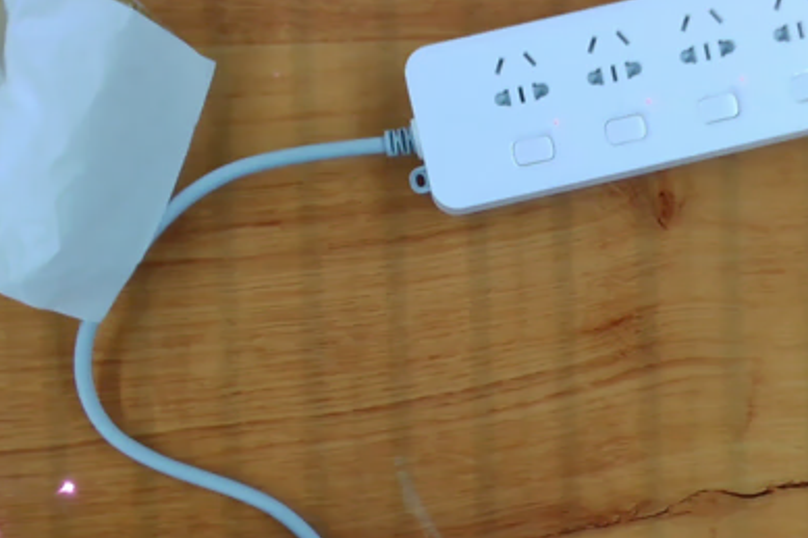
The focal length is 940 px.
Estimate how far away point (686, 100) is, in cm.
42.3
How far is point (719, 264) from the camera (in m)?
0.453
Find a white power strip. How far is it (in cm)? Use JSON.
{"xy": [723, 65], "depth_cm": 42.2}
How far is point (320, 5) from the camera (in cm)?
44.8
